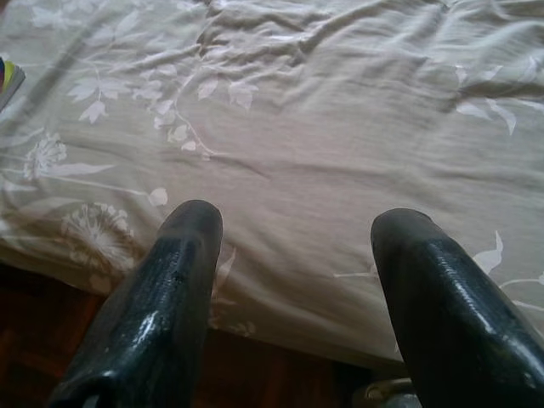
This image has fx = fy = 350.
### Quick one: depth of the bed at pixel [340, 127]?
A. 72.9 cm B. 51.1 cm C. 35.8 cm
C.

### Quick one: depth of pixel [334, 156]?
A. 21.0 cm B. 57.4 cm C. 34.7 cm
C.

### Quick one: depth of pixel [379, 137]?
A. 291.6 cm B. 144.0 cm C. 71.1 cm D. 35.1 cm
D.

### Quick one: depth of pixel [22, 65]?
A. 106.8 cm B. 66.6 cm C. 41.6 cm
C.

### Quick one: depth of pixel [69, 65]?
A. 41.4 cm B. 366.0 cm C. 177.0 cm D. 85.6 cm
A.

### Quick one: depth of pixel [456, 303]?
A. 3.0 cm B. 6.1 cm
B.

